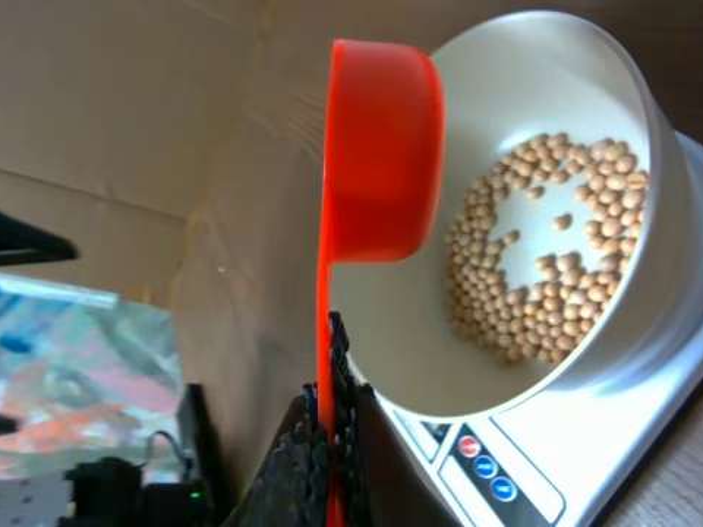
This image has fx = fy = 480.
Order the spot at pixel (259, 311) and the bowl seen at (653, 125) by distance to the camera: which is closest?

The bowl seen at (653, 125) is closer to the camera.

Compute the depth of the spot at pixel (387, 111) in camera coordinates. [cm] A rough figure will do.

11 cm or so.

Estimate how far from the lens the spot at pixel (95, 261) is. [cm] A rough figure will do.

About 92 cm.

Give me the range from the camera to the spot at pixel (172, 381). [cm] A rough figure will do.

Estimated at 112 cm.

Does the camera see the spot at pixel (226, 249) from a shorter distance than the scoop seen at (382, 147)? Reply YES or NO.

NO

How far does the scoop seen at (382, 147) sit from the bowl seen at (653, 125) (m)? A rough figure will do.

I'd say 0.08 m.

